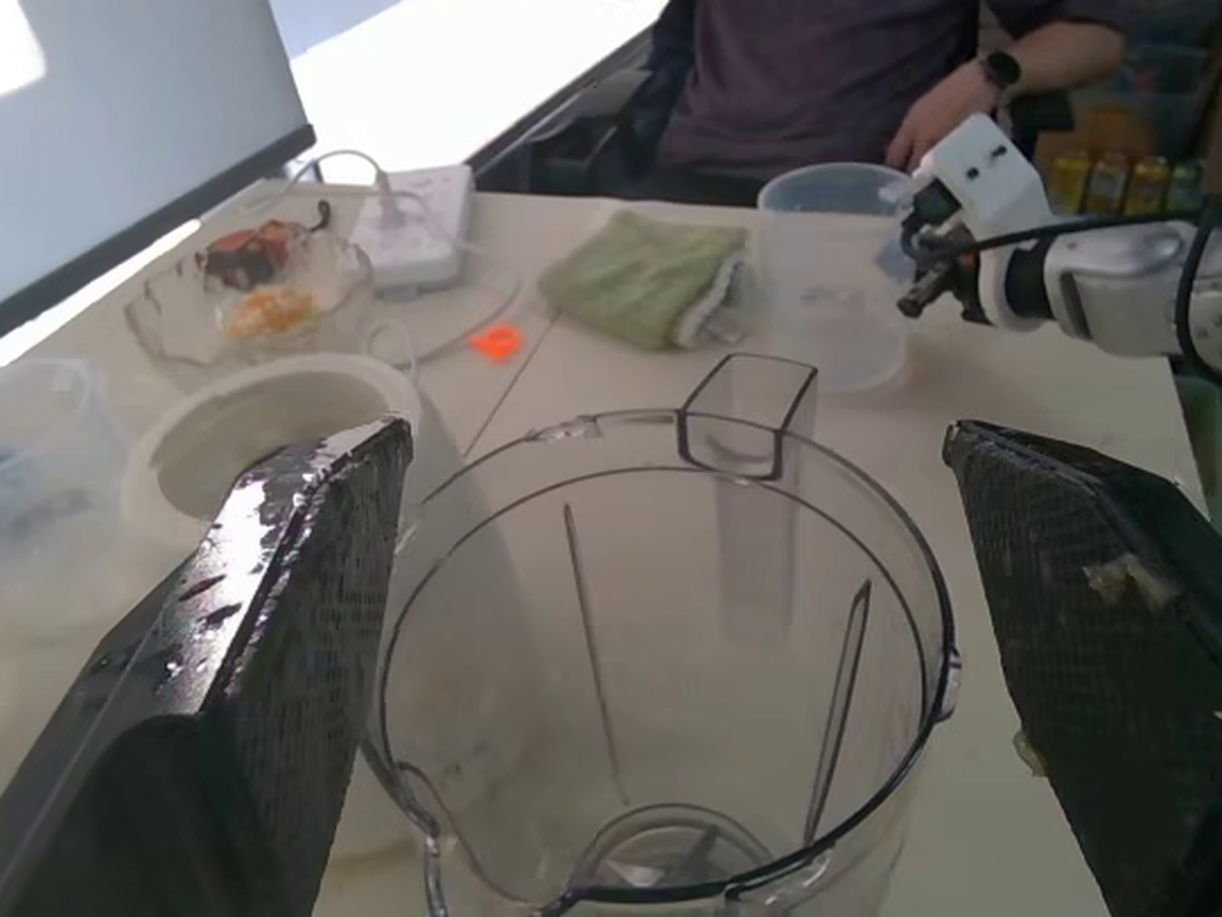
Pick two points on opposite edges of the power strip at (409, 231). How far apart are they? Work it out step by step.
True span ≈ 9.2 cm
Edges: (351, 238), (468, 225)
Span in the image = sqrt((468 - 351)^2 + (238 - 225)^2) = 118 px
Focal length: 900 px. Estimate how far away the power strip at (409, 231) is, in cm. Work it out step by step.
Depth = focal length * true span / span in the image = 900 * 9.2 / 118 = 70.2 cm
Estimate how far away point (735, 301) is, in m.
0.624
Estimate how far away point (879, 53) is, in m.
1.036
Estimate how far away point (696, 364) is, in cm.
58.1
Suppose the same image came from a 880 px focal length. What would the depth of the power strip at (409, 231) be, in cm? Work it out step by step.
Depth = focal length * true span / span in the image = 880 * 9.2 / 118 = 68.6 cm
